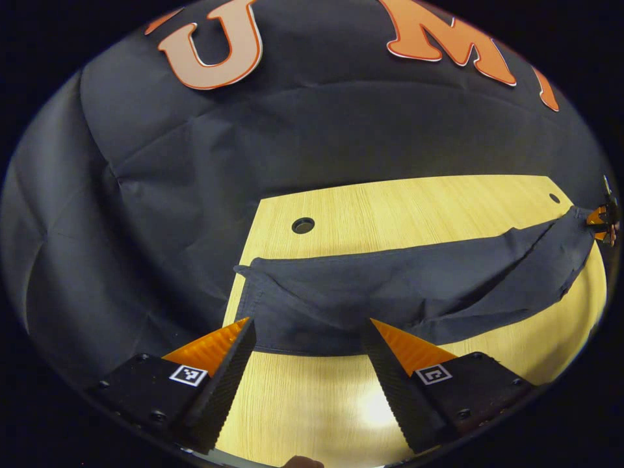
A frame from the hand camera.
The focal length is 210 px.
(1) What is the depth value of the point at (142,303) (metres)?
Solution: 0.419 metres.
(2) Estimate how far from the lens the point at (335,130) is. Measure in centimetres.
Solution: 40.2 centimetres.
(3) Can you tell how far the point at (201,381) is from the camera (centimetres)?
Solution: 6.0 centimetres.
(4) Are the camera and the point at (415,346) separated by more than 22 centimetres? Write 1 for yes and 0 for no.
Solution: 0
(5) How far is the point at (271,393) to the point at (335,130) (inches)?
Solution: 22.3 inches.
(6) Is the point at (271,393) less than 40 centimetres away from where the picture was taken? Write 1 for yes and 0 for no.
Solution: 1
